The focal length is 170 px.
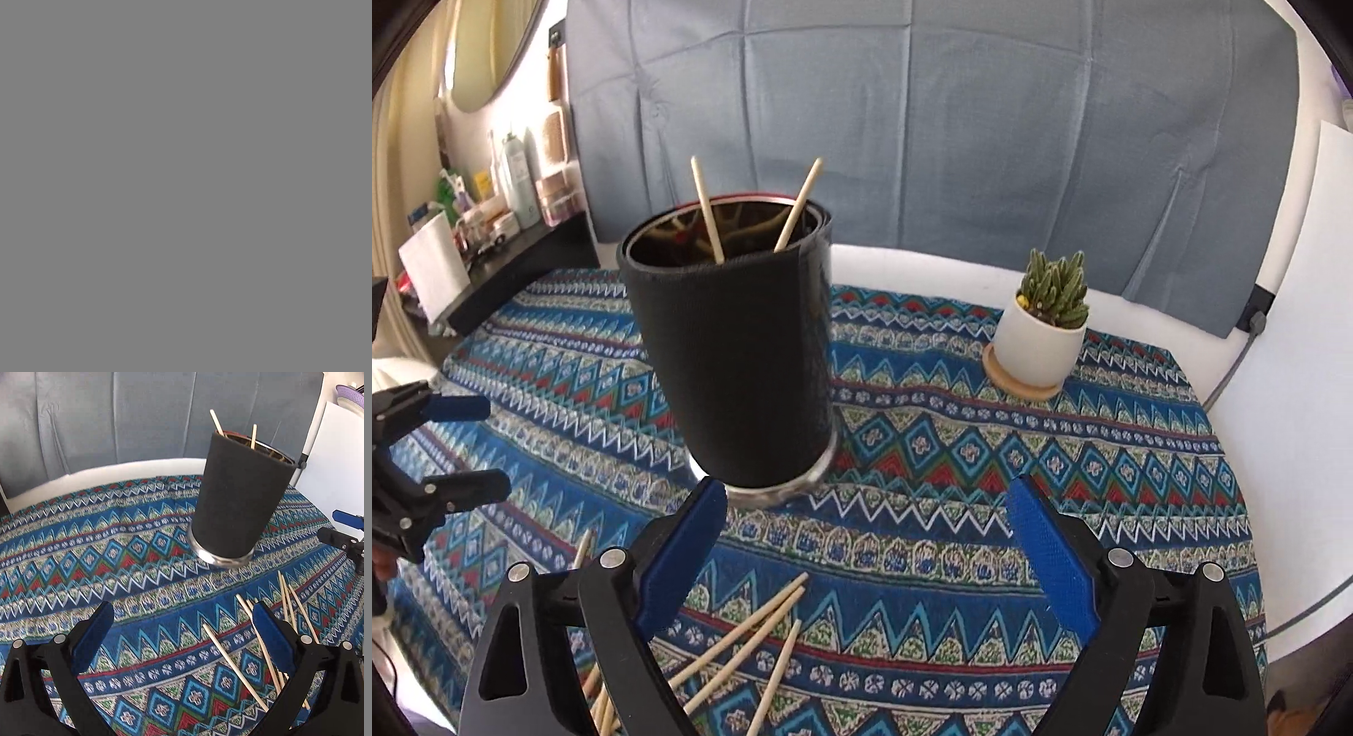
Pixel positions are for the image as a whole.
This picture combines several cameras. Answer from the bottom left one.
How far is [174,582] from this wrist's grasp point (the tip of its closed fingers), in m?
0.087

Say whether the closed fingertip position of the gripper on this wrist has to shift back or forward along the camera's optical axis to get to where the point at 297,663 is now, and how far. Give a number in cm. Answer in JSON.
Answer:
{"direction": "back", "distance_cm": 8.0}

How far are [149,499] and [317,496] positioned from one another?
0.815 metres

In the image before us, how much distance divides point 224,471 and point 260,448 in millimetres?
97

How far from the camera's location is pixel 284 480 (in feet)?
0.482

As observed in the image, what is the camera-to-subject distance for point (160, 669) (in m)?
0.149

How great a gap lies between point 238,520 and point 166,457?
1.225ft

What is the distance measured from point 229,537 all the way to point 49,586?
249mm

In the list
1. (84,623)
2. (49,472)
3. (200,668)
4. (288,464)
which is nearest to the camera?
(84,623)

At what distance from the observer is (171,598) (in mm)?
203

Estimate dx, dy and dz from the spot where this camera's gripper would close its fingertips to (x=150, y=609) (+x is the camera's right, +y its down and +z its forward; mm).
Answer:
(-36, 29, 60)

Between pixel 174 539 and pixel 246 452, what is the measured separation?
0.537ft

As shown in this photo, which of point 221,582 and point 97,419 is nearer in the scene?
point 221,582

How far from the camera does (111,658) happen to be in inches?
5.79

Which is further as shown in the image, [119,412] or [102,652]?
[119,412]

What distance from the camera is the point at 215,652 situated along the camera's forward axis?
0.167 metres

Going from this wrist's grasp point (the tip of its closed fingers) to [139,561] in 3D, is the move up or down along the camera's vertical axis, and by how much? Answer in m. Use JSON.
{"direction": "up", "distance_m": 0.026}

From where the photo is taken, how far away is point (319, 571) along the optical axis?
0.877 ft

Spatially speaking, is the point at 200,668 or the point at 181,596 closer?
the point at 200,668

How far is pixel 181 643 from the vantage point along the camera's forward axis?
17.0 cm

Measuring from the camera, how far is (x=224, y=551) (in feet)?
0.757

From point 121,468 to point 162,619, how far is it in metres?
0.422

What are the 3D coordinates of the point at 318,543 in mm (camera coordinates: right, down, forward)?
(332, -26, 324)

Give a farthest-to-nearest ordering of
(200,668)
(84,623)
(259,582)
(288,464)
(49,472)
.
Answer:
1. (49,472)
2. (259,582)
3. (200,668)
4. (288,464)
5. (84,623)

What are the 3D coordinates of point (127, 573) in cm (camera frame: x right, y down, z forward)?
(-7.0, 2.6, 21.4)

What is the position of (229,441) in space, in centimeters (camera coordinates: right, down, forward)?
(4.5, -10.7, 13.4)

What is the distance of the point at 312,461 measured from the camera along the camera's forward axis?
1.885 feet
